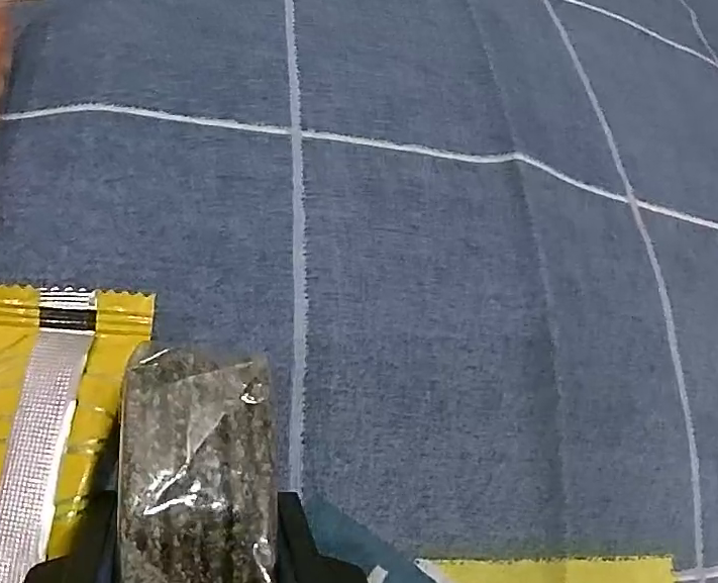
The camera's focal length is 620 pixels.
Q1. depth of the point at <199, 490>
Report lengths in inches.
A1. Roughly 3.9 in

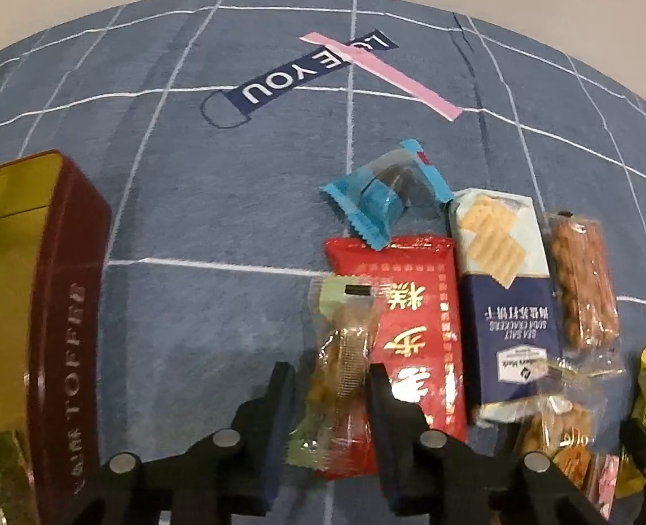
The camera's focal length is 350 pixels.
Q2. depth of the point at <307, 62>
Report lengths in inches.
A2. Roughly 8.5 in

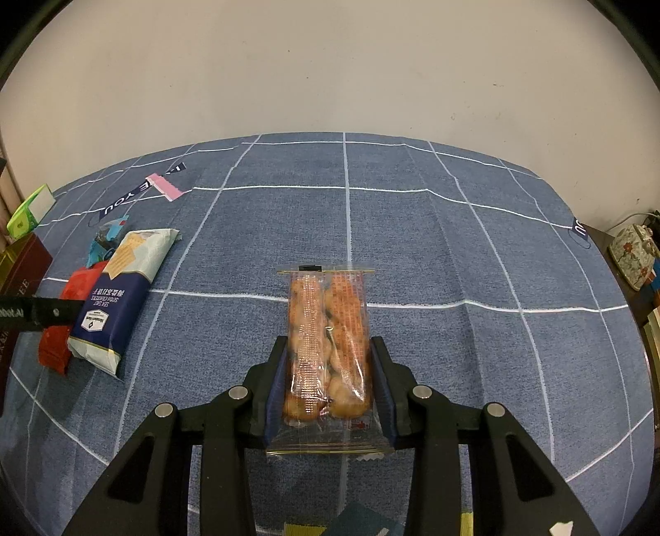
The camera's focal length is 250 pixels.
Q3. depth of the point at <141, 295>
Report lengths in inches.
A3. Roughly 5.5 in

